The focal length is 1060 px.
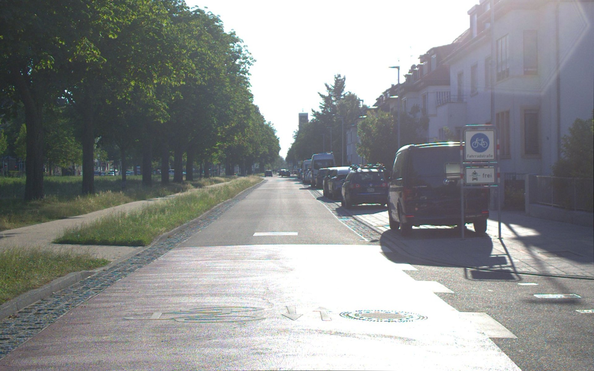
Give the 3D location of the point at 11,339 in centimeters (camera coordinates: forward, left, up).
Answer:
(902, 241, -134)

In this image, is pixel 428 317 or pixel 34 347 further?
pixel 428 317

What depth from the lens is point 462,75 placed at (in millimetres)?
59996

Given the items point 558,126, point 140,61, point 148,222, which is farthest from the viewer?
point 558,126

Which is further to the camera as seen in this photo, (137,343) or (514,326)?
(514,326)

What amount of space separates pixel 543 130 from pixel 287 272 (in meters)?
30.9

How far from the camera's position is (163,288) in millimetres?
12489

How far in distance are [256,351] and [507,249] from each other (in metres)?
11.0

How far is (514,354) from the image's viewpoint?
8396mm

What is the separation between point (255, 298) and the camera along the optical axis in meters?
11.4

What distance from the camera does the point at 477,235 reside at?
22.0 meters

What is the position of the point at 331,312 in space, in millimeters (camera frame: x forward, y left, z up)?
(10272, -350, -1261)

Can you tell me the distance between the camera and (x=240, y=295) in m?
11.7

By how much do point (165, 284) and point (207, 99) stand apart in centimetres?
5701

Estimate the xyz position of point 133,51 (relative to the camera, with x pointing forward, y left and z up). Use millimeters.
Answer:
(33366, 5096, 4090)

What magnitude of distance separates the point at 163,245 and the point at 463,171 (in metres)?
6.11

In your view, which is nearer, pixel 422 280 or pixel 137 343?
pixel 137 343

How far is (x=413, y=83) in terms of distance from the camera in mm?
75333

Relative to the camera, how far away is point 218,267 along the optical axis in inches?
612

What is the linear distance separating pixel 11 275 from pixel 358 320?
531 centimetres

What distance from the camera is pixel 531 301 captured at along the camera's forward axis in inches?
456

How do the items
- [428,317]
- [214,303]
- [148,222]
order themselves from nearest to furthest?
[428,317] < [214,303] < [148,222]

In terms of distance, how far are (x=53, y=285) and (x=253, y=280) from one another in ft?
8.28
